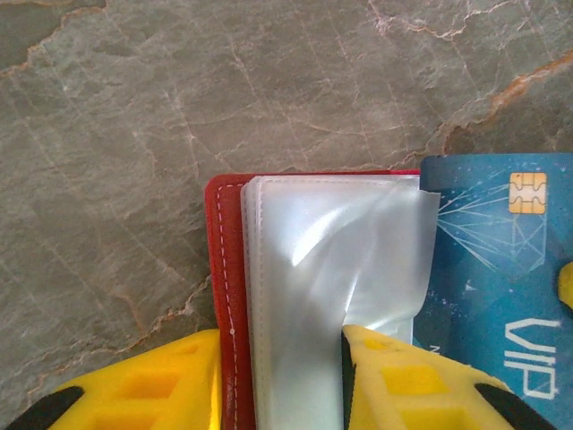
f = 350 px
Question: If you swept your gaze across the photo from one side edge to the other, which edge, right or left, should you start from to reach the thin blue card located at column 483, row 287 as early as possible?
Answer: right

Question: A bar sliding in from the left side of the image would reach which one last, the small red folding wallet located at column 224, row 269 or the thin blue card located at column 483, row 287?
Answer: the thin blue card

